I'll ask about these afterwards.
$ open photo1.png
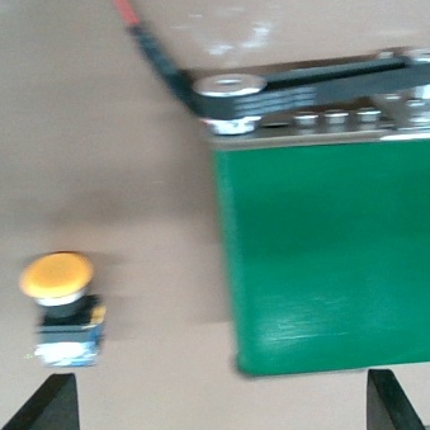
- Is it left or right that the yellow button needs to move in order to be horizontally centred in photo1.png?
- right
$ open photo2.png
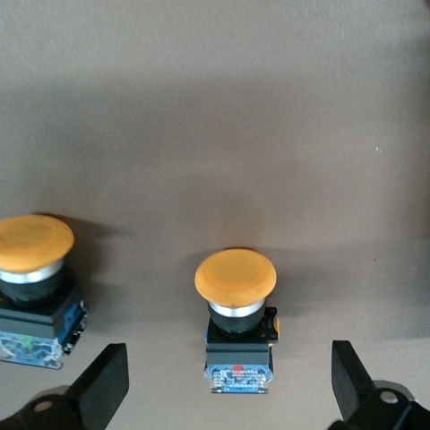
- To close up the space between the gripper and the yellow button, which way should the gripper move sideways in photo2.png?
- left
